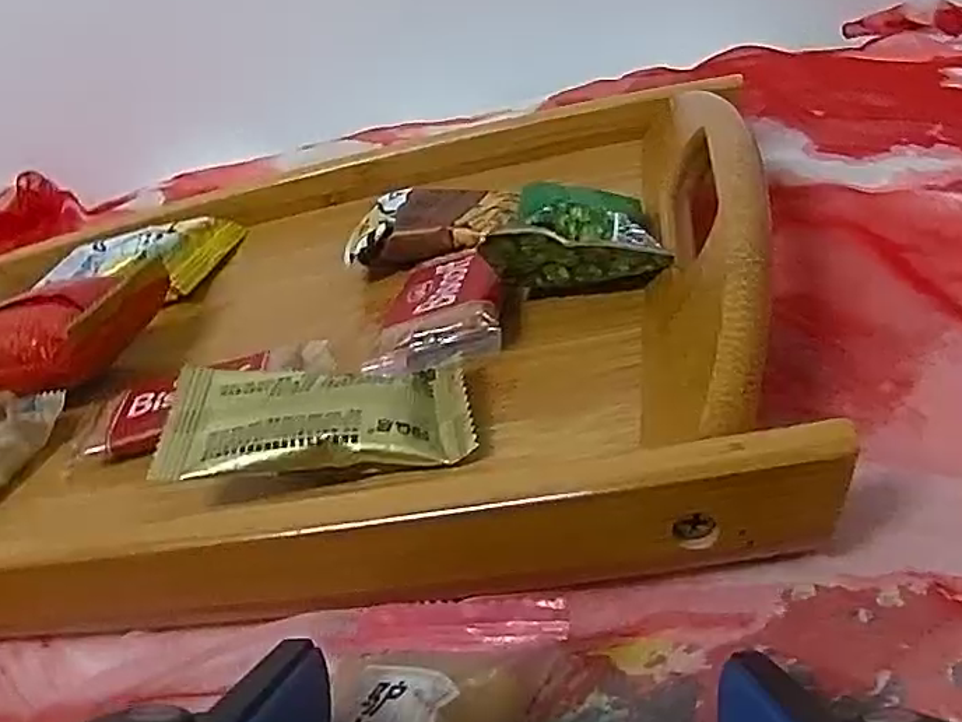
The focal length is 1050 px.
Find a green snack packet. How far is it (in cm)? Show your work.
Position in the image: (576, 237)
Edges: (481, 242), (654, 230)
Size in the image = √((654 - 481)² + (242 - 230)²) = 173 px
Real size ≈ 4.7 cm
Depth = focal length · real size / size in the image = 1050 · 4.7 / 173 = 28.5 cm
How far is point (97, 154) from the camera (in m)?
0.713
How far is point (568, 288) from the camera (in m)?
0.297
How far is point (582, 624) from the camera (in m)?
0.193
